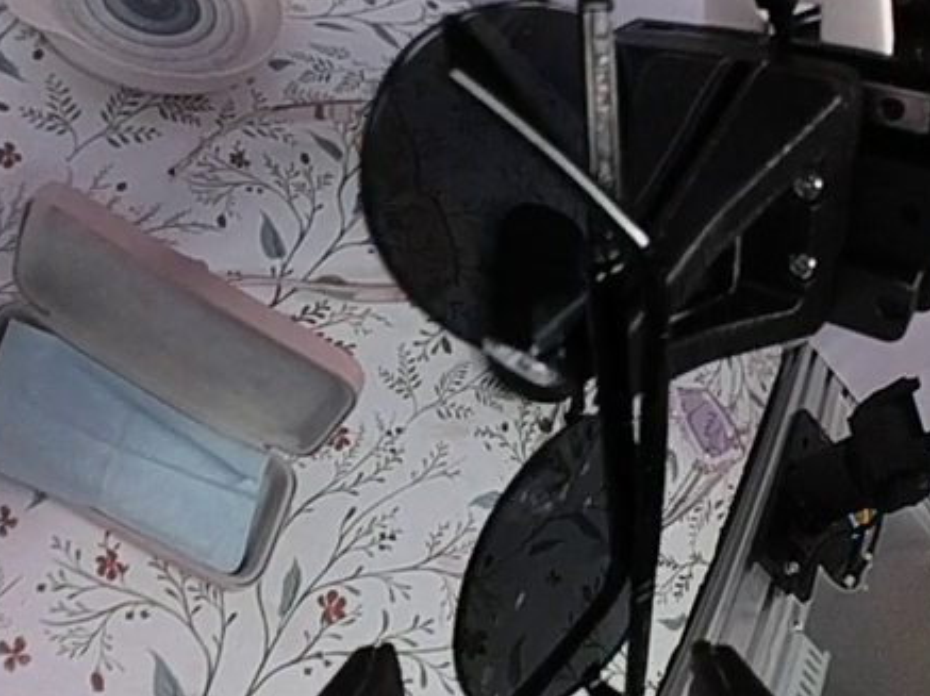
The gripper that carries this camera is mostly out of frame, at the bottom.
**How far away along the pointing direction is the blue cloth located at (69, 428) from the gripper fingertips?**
About 15.4 cm.

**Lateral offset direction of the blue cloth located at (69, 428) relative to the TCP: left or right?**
Left.

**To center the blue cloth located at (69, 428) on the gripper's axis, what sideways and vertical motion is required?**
20.4 cm to the left; 7.2 cm down.

